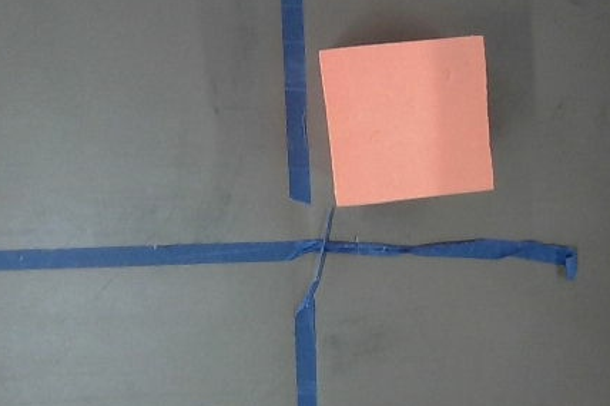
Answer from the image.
Judging by eye, the orange block is 24.6 cm from the camera.
The real-world width of the orange block is close to 5.9 cm.
